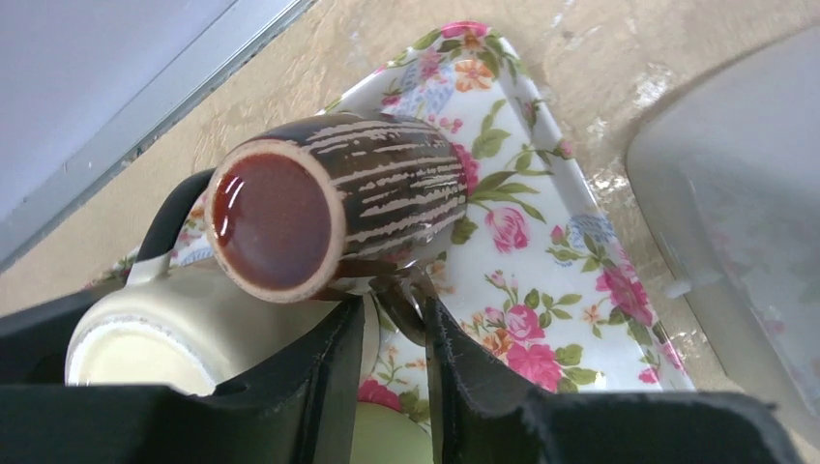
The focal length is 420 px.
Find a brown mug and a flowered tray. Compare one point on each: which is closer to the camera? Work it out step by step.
Brown mug: at (336, 205), depth ≈ 9.8 cm
Flowered tray: at (541, 292), depth ≈ 17.2 cm
Comparison: 9.8 < 17.2
Closer: brown mug
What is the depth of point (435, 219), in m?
0.13
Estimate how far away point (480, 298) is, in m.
0.18
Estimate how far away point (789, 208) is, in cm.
8.1
